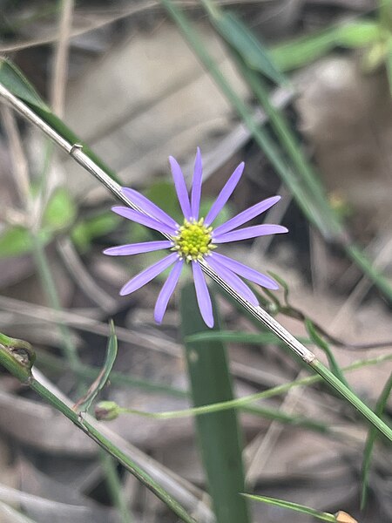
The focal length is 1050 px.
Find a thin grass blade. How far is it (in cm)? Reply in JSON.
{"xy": [101, 376], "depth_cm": 12.3}
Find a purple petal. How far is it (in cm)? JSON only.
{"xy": [249, 233], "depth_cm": 12.0}
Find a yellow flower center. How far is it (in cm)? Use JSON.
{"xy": [193, 240], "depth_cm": 12.7}
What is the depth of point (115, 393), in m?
0.18
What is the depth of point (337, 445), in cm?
17.6
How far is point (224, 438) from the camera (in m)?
0.14
